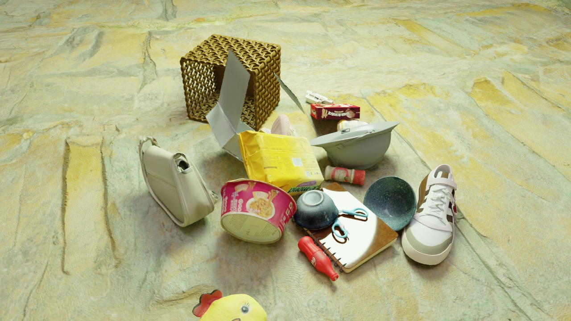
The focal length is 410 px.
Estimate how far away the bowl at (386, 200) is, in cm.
100.2
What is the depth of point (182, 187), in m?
0.943
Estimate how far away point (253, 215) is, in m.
0.876
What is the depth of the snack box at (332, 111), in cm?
132.4
